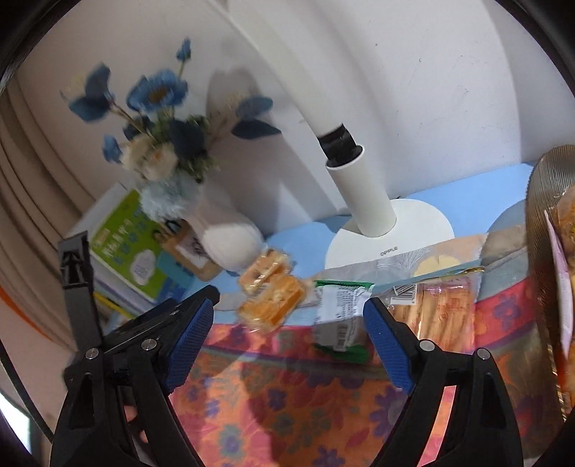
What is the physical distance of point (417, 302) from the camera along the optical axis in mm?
123

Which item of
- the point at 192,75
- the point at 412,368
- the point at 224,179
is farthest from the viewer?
the point at 224,179

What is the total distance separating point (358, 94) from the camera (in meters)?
0.20

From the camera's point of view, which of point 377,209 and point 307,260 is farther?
point 307,260

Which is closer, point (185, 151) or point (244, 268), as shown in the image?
point (185, 151)

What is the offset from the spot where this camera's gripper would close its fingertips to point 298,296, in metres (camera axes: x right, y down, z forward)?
(0.011, 0.027, 0.118)

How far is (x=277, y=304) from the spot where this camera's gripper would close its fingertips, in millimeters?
111

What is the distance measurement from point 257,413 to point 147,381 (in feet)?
0.60

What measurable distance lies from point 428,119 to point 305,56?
0.507 ft

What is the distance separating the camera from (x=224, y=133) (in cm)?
24.5

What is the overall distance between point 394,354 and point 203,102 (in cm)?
32.5

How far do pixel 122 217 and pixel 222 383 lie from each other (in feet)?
1.21

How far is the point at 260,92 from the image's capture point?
220mm

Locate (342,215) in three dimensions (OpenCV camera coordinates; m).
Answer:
(0.086, -0.039, 0.336)

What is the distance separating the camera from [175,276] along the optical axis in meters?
0.46

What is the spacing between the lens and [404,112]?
0.19 meters

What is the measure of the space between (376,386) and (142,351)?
16.8 cm

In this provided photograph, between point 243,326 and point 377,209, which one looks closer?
point 377,209

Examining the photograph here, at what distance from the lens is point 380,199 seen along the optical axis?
21.3cm

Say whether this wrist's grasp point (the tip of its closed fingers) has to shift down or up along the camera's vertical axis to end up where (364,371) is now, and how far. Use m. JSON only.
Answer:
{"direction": "down", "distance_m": 0.076}

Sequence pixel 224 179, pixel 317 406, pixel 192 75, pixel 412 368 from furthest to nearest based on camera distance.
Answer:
pixel 224 179, pixel 192 75, pixel 317 406, pixel 412 368

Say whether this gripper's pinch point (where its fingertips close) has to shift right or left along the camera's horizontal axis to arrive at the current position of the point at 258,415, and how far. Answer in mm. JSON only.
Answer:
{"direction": "left", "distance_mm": 31}

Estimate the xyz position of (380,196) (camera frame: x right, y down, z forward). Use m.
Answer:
(0.096, -0.046, 0.213)

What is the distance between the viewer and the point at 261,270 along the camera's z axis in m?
0.30

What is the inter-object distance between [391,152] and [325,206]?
132 millimetres

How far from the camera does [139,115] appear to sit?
220mm

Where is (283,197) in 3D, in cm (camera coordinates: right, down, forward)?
(-0.6, -6.7, 34.0)
